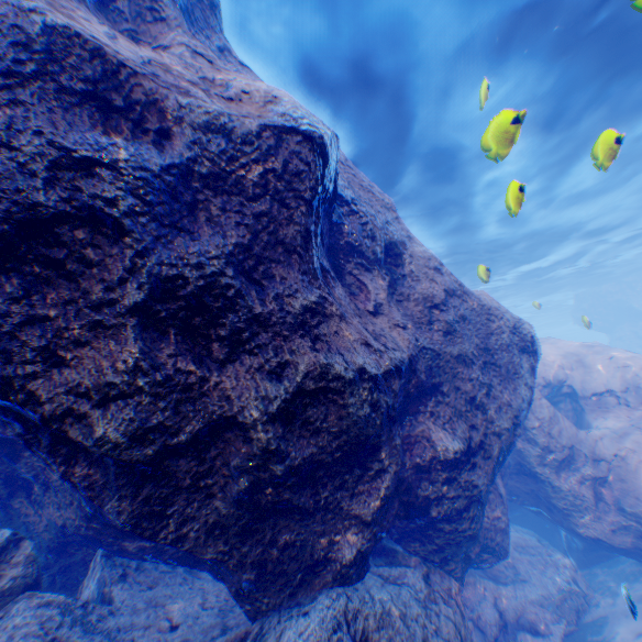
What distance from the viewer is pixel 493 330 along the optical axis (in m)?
6.40

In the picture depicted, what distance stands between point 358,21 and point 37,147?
6902mm

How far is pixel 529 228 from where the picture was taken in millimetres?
17406

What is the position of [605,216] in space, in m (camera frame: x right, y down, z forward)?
(14.19, -5.22, 17.41)

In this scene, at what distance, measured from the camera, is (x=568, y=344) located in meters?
11.8

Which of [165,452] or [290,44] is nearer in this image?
[165,452]

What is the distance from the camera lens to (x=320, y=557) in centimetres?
380

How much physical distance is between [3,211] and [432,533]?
6318 mm

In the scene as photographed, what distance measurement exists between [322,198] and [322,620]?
14.5 ft

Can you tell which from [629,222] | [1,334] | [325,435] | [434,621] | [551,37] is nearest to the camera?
[1,334]

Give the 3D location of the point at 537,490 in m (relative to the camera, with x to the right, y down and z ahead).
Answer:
(5.26, 4.13, 8.34)

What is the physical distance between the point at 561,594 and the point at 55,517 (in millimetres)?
9967

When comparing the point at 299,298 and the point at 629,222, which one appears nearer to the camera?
the point at 299,298

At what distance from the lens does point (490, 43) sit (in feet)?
25.3

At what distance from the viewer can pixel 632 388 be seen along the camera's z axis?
31.6ft

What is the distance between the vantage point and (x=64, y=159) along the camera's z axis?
2.55m

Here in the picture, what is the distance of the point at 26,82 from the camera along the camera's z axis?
2.54m

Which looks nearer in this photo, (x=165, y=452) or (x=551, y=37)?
(x=165, y=452)

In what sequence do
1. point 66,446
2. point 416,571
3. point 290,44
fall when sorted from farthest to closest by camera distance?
point 290,44
point 416,571
point 66,446

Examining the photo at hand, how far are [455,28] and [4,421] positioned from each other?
31.7 feet

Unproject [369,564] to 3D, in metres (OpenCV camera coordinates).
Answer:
(0.75, 3.73, 5.27)

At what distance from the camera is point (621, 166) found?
13259 millimetres

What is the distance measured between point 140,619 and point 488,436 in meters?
5.29
